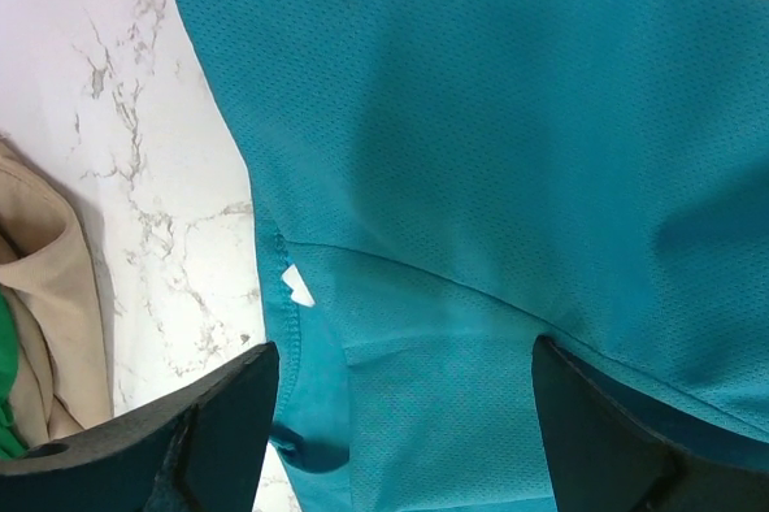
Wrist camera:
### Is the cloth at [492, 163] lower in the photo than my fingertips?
No.

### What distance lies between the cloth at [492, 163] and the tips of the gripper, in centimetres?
6.0 centimetres away.

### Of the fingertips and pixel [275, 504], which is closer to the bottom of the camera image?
Pixel [275, 504] is nearer the bottom of the camera image than the fingertips.

